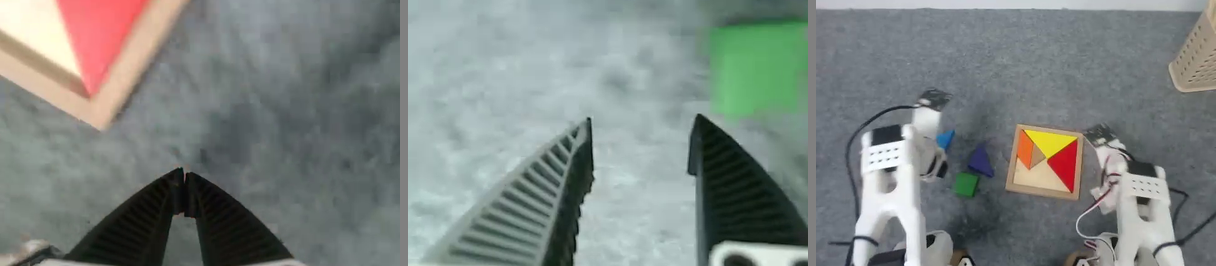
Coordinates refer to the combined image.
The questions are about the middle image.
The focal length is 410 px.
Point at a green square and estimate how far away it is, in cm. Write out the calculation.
Position in the image: (761, 66)
Opposite edges: (758, 22), (764, 110)
Size in the image = sqrt((764 - 758)^2 + (110 - 22)^2) = 88 px
Actual size ≈ 3.4 cm
Depth = focal length * actual size / size in the image = 410 * 3.4 / 88 = 15.8 cm
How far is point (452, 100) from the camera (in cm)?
17.1
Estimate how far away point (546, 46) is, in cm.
16.1
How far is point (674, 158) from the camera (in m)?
0.178
